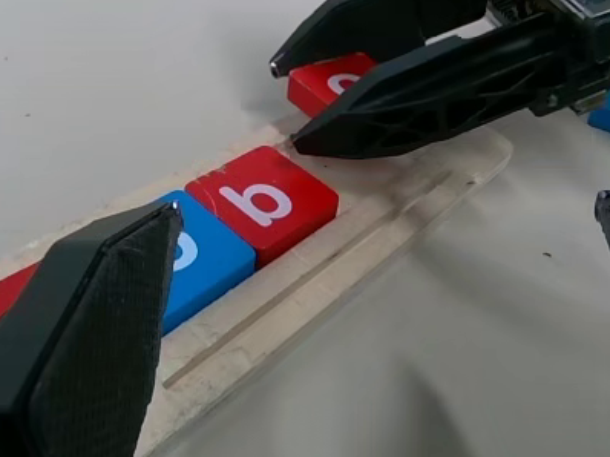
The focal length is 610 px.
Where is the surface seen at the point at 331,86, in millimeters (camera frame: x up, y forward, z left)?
(42, 178, -8)

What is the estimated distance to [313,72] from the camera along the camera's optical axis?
183mm

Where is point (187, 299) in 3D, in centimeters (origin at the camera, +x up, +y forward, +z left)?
(-1.5, 13.1, 2.5)

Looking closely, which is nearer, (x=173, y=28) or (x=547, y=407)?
(x=547, y=407)

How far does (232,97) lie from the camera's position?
20.3cm

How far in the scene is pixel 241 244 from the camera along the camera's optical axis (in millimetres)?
144

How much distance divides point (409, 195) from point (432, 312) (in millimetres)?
38

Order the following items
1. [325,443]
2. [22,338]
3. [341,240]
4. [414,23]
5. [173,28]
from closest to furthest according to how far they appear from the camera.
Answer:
[22,338] < [325,443] < [341,240] < [414,23] < [173,28]

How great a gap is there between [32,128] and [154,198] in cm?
4.9

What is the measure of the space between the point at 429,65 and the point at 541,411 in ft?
0.28

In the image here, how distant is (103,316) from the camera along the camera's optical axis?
0.07 metres

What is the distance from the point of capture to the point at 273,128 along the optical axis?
0.618ft

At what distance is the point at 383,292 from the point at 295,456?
4.8cm

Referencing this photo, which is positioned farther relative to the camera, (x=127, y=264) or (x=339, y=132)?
(x=339, y=132)

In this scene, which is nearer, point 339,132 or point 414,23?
point 339,132

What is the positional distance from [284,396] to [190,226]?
4.6cm

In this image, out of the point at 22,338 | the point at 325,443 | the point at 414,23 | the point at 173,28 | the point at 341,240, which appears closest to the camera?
the point at 22,338

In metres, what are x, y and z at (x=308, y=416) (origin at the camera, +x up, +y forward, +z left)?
(-0.038, 0.125, -0.001)

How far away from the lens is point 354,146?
0.17 metres

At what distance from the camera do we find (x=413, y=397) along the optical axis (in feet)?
0.43

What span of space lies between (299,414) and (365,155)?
0.07 meters

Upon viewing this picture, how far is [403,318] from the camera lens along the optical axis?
14.7 centimetres

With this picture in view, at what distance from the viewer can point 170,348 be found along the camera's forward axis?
126 millimetres
